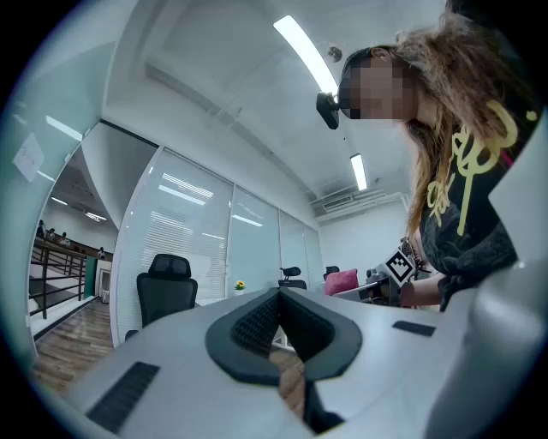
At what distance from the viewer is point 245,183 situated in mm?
2086

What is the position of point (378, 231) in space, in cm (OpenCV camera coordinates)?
(302.6, 32.8, 319.3)

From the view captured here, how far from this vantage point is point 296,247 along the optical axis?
2.844 meters

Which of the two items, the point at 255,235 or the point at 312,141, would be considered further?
the point at 312,141

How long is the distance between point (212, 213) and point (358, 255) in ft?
12.635

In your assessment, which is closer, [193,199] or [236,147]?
[193,199]

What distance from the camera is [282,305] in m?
0.097

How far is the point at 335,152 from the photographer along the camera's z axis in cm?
253.6

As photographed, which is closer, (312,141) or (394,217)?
(312,141)

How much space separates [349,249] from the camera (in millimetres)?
3553

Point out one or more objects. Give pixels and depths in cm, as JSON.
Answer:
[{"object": "chair", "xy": [167, 296], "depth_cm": 80.1}]

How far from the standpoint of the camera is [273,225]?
2406mm

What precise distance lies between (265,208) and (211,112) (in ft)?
6.732

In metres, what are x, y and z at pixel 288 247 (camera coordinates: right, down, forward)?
(0.275, 0.544, 2.592)

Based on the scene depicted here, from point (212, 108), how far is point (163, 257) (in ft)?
7.973

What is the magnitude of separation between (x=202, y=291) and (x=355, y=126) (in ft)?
11.548

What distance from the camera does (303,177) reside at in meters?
3.317

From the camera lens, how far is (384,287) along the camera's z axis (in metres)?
0.210
